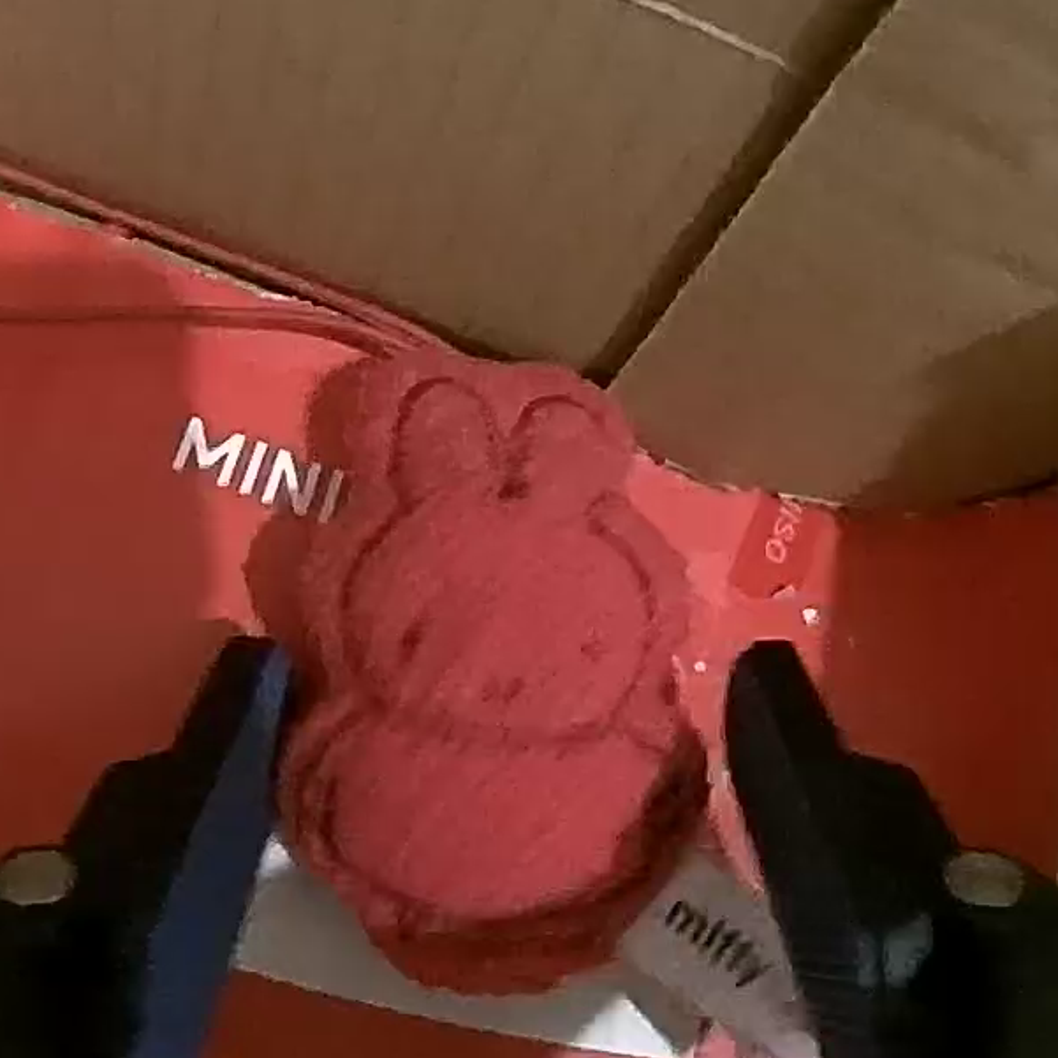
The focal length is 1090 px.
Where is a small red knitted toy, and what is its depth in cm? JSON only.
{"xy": [495, 764], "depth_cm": 9.0}
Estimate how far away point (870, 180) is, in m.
0.094
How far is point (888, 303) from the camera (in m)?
0.107
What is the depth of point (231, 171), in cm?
11.6
